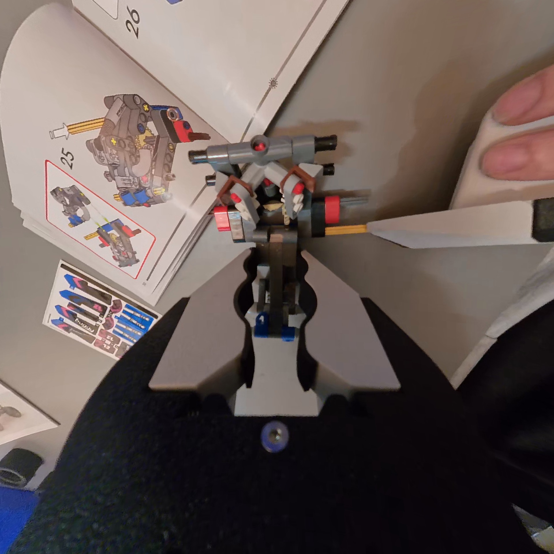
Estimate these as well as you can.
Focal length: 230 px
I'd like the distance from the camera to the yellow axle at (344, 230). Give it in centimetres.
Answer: Around 13.6 cm
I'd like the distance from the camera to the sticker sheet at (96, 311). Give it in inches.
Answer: Around 7.8 in
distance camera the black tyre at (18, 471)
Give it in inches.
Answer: Around 11.9 in
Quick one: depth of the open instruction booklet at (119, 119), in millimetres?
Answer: Around 112 mm
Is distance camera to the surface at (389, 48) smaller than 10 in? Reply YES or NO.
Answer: YES
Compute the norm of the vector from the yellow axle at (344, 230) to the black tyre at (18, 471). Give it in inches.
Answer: Around 19.6 in
